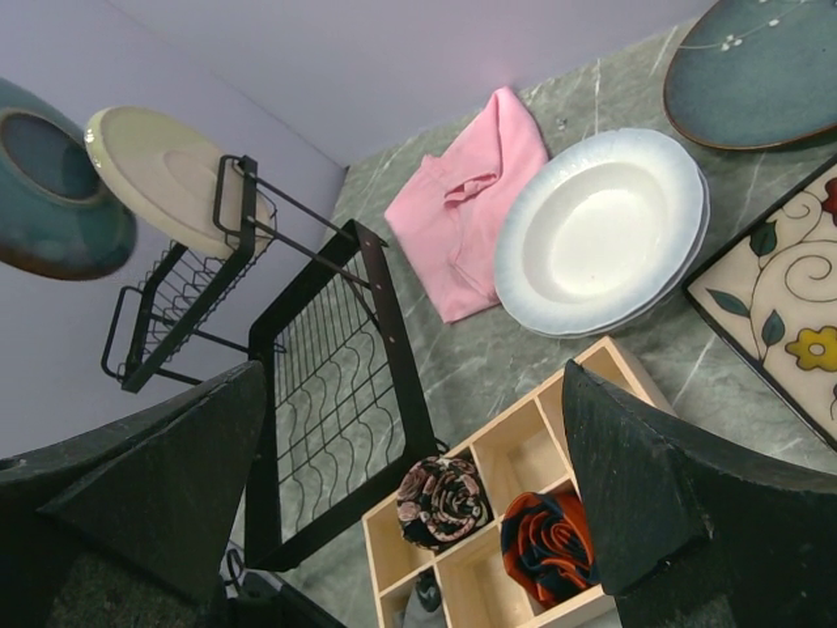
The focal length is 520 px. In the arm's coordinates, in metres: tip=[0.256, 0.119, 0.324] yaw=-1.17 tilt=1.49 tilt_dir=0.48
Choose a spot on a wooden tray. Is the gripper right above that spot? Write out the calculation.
Wooden tray: at (518, 452)
Spot straight below the gripper: (742, 525)
Gap right in the image ≈ -0.175 m
Gap up in the image ≈ 0.092 m
Image right, in the arm's axes = (cos(yaw), sin(yaw)) = (cos(-1.17), sin(-1.17)) = (0.390, -0.921)
Image up, in the arm's axes = (-sin(yaw), cos(yaw)) = (0.921, 0.390)
Move = gap right × image right + gap up × image up = -0.175 × (0.390, -0.921) + 0.092 × (0.921, 0.390) = (0.016, 0.197) m
Goal = tip + move = (0.256, 0.119) + (0.016, 0.197) = (0.272, 0.316) m
Distance to move = √(0.016² + 0.197²) = 0.198 m
Lined up (within 0.02 m)? 0.198 ≥ 0.02, so no
